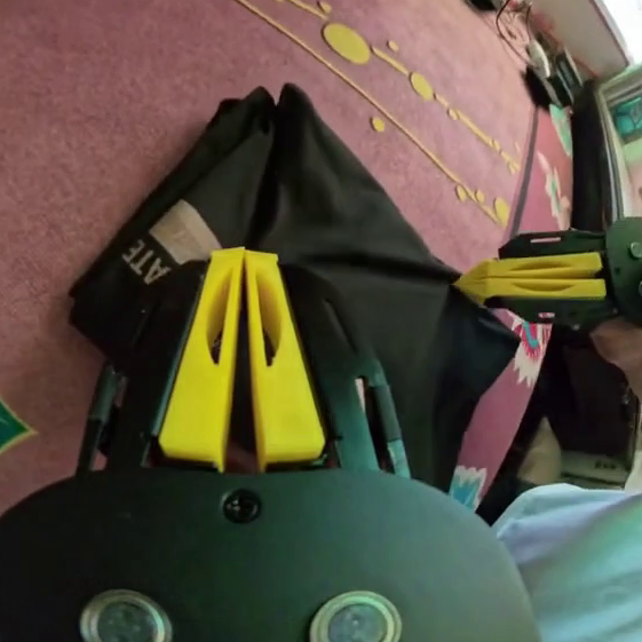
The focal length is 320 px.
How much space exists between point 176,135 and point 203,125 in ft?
0.075

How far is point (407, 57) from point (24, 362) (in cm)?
49.0

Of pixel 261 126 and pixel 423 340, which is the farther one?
pixel 423 340

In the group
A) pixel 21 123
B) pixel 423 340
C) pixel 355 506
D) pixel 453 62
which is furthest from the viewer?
pixel 453 62

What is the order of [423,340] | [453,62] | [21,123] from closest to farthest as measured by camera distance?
[21,123], [423,340], [453,62]

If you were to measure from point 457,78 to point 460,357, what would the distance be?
37.1 cm

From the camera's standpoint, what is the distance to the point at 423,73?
0.321m

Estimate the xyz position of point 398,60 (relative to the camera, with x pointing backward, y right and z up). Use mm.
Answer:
(-300, 111, 296)

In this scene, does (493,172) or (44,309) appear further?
(493,172)

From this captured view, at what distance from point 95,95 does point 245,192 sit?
0.144m

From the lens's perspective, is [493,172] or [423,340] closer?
[423,340]

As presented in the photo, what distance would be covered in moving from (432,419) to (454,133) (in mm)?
321

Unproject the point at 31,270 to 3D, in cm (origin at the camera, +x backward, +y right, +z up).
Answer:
(-14.6, -17.9, 2.4)

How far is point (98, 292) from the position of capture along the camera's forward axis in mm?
151

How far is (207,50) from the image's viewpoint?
0.640 ft

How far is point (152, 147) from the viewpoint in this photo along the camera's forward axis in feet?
0.594

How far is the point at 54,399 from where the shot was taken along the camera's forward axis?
15.7cm

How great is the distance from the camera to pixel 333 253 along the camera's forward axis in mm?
227

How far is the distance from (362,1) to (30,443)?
22.10 inches

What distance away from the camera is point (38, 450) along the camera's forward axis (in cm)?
15.1

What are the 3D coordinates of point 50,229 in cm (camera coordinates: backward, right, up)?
(-15.1, -17.0, 5.3)

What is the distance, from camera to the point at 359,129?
269mm

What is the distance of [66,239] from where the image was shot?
0.157 m
